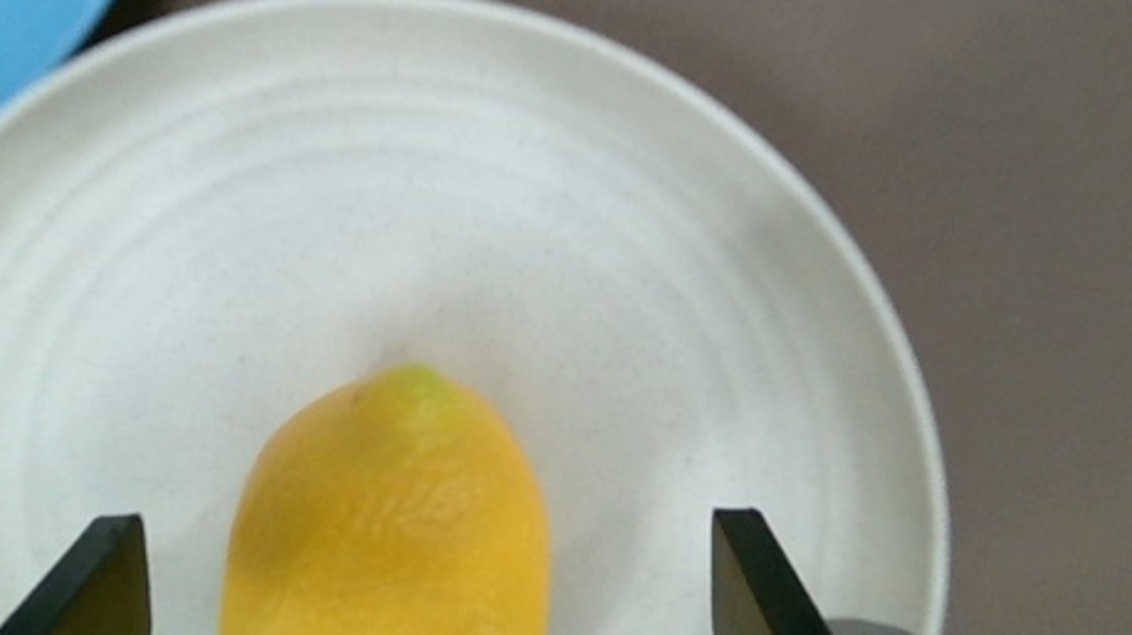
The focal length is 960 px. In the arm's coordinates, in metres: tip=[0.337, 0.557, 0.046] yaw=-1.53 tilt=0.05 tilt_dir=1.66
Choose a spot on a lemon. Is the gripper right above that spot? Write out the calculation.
Lemon: at (386, 569)
Spot straight below the gripper: (430, 526)
Gap right in the image ~ -0.007 m
Gap up in the image ~ -0.007 m
Image right, in the arm's axes = (cos(yaw), sin(yaw)) = (cos(-1.53), sin(-1.53)) = (0.041, -0.999)
Image up, in the arm's axes = (-sin(yaw), cos(yaw)) = (0.999, 0.041)
Move = gap right * image right + gap up * image up = -0.007 * (0.041, -0.999) + (-0.007) * (0.999, 0.041) = (-0.007, 0.007) m
Goal = tip + move = (0.337, 0.557) + (-0.007, 0.007) = (0.330, 0.564) m
Length of the move = sqrt((-0.007)**2 + 0.007**2) = 0.010 m
Lined up (within 0.02 m)? 0.010 < 0.02, so yes
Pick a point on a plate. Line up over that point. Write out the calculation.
Plate: at (438, 176)
Spot straight below the gripper: (430, 526)
Gap right in the image ~ -0.001 m
Gap up in the image ~ 0.055 m
Image right, in the arm's axes = (cos(yaw), sin(yaw)) = (cos(-1.53), sin(-1.53)) = (0.041, -0.999)
Image up, in the arm's axes = (-sin(yaw), cos(yaw)) = (0.999, 0.041)
Move = gap right * image right + gap up * image up = -0.001 * (0.041, -0.999) + 0.055 * (0.999, 0.041) = (0.055, 0.003) m
Goal = tip + move = (0.337, 0.557) + (0.055, 0.003) = (0.392, 0.560) m
Length of the move = sqrt(0.055**2 + 0.003**2) = 0.055 m
Already lined up (within 0.02 m)? 0.055 >= 0.02, so no
